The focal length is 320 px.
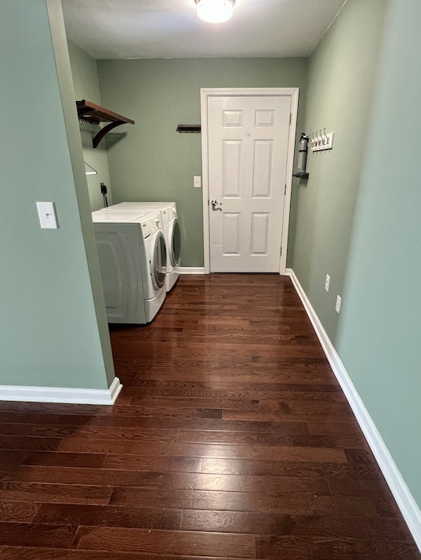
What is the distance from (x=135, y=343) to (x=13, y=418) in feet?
3.02

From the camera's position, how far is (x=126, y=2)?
2143 millimetres

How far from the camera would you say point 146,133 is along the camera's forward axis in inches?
139

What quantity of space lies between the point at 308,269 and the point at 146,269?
1.50 m

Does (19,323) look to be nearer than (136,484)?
No

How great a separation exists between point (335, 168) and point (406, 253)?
46.6 inches

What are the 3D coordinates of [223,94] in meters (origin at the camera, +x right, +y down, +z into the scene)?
(0.14, -1.91, 3.34)

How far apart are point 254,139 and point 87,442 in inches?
126

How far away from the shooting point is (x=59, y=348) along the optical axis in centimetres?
175

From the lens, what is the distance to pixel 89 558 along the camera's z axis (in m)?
1.09

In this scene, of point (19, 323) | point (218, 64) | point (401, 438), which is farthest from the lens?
point (218, 64)

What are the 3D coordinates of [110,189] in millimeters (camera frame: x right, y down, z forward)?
(-1140, -1032, 3694)

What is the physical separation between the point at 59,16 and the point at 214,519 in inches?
82.4

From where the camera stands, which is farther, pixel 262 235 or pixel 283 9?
pixel 262 235

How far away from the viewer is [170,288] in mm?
3430

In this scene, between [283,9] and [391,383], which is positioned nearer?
[391,383]

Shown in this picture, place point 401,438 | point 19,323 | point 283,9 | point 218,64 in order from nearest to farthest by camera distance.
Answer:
point 401,438 → point 19,323 → point 283,9 → point 218,64

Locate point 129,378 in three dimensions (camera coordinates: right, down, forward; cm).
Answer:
(-52, 64, 204)

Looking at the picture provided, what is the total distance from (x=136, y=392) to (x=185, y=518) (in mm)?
832

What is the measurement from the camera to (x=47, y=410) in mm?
1792

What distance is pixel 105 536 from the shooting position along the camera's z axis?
1154 mm

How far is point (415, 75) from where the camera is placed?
1.25 metres

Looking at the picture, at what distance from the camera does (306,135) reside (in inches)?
127
